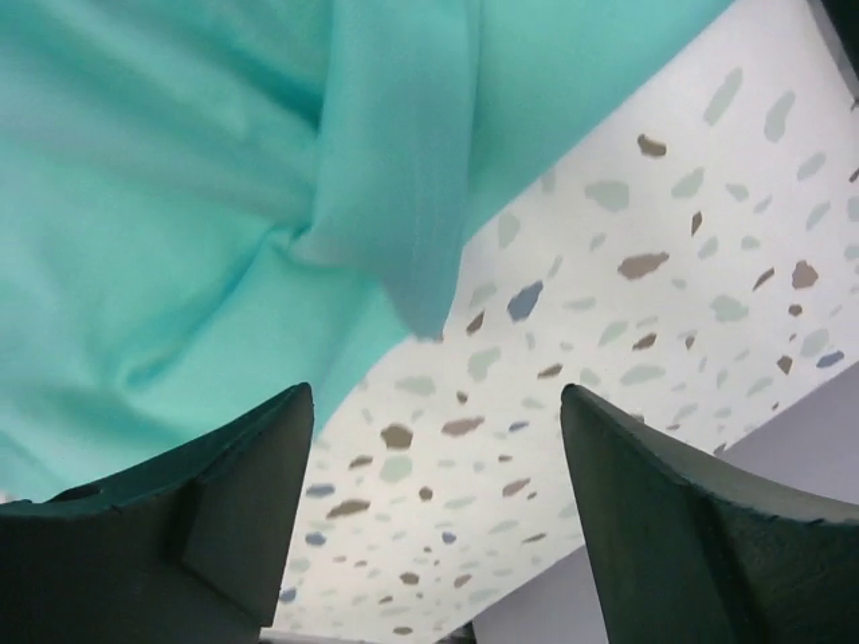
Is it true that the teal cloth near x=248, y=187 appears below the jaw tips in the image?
No.
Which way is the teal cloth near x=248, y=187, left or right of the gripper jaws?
Easy: left.
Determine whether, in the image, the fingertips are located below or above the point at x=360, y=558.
In the image, the fingertips are above the point at x=360, y=558.
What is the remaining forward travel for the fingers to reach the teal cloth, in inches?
2.6 inches more.
